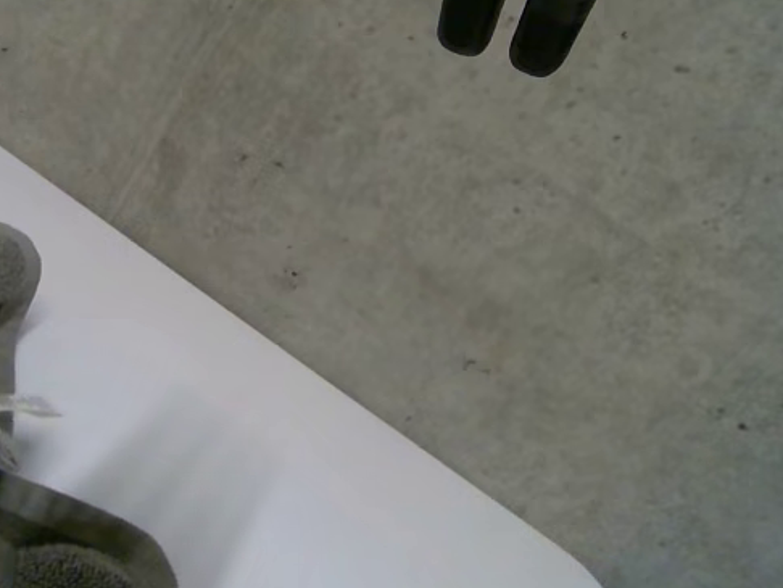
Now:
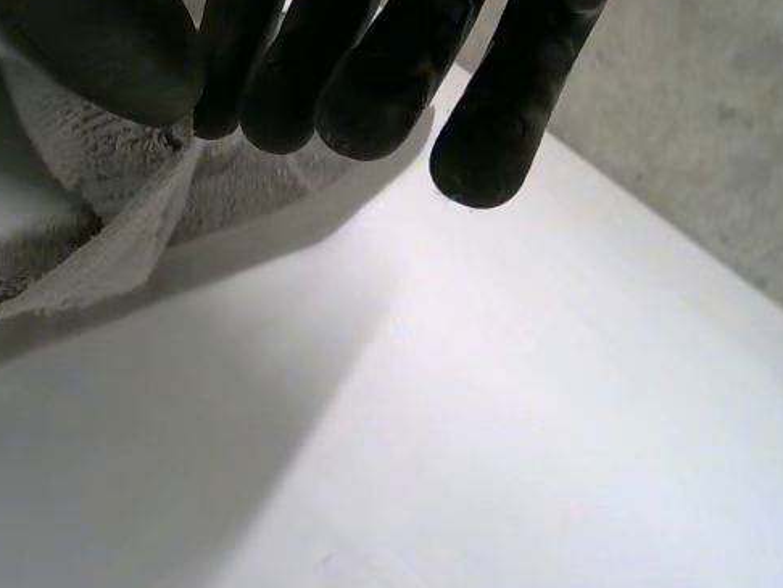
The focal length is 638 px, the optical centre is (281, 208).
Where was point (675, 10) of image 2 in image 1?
[415, 277]
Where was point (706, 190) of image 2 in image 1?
[464, 430]
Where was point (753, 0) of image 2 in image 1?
[471, 271]
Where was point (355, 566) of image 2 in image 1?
out of view
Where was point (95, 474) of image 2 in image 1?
out of view
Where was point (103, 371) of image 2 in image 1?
out of view
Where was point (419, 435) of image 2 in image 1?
out of view
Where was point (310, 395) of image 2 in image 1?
out of view
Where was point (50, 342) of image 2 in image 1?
out of view
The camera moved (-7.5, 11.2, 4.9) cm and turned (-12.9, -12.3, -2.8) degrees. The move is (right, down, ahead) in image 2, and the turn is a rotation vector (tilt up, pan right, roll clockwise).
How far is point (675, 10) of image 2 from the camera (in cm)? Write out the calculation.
Same point in image 1: (415, 277)
Lens distortion: small
Without the rotation = (415, 277) rotated by (12.9, 12.3, 2.8) degrees = (567, 143)
Disparity in y = 143 − 10 = 133 px
Pixels from centre = 143 − 208 = -65 px
Depth = (focal length × move down − pixels from centre × move ahead) ÷ disparity = (638 × 11.2 − (-65) × 4.9) ÷ 133 = (7145.6 − (-318.5)) ÷ 133 = 7464.1 ÷ 133 = 56.1 cm
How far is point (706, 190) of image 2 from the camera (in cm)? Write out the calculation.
Same point in image 1: (464, 430)
Lens distortion: small
Without the rotation = (464, 430) rotated by (12.9, 12.3, 2.8) degrees = (601, 302)
Disparity in y = 302 − 190 = 112 px
Pixels from centre = 302 − 208 = 94 px
Depth = (focal length × move down − pixels from centre × move ahead) ÷ disparity = (638 × 11.2 − 94 × 4.9) ÷ 112 = (7145.6 − 460.6) ÷ 112 = 6685 ÷ 112 = 59.7 cm
